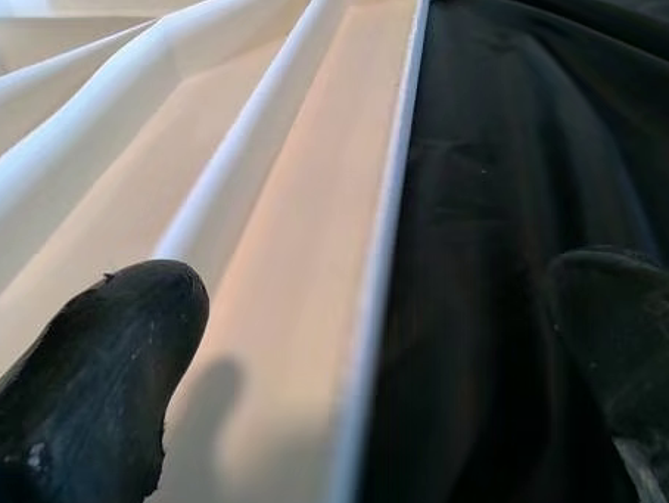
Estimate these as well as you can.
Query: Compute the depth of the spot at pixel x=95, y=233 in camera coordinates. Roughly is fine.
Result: roughly 0.19 m
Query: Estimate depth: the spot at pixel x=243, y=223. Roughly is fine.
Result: roughly 0.18 m
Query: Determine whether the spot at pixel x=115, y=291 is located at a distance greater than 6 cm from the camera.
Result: yes
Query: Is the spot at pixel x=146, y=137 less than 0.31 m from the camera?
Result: yes
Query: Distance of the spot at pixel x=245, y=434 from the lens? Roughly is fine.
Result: roughly 0.12 m
